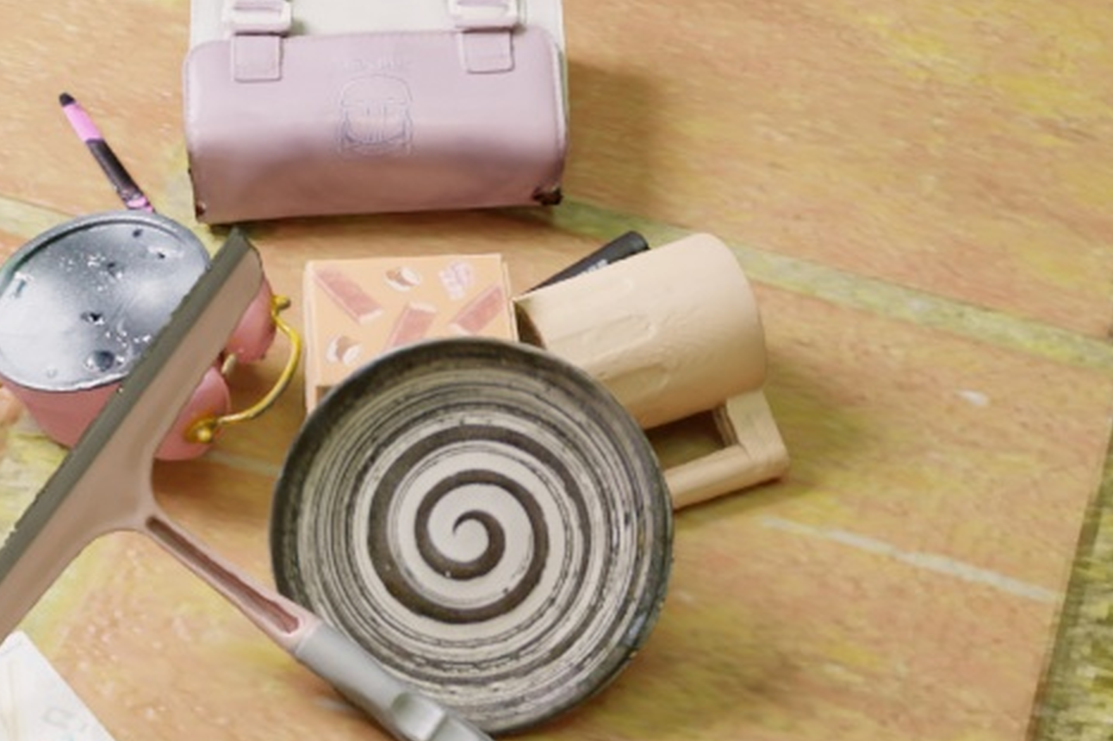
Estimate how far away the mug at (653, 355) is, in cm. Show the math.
Opposite edges: (618, 258), (695, 506)
Real span ~ 12.4 cm
Apparent span = sqrt((695 - 618)**2 + (506 - 258)**2) = 260 px
Focal length ~ 2190 px
Distance from the camera = focal length * real span / apparent span = 2190 * 12.4 / 260 = 104.4 cm
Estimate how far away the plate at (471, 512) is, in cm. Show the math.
Opposite edges: (307, 415), (640, 650)
Real span ~ 18.1 cm
Apparent span = sqrt((640 - 307)**2 + (650 - 415)**2) = 408 px
Distance from the camera = focal length * real span / apparent span = 2190 * 18.1 / 408 = 97.2 cm
